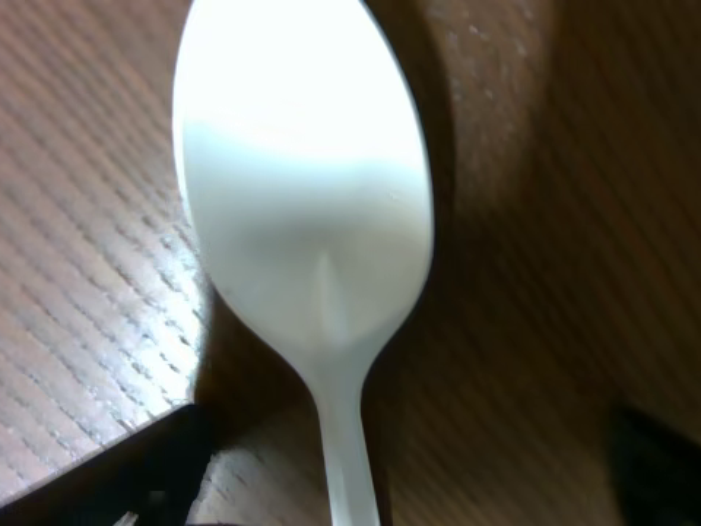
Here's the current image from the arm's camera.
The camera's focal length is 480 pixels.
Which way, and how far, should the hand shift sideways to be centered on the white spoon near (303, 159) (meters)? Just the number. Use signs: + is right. -0.014
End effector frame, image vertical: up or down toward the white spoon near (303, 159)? up
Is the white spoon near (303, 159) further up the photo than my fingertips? yes
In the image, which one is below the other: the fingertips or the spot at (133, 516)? the spot at (133, 516)
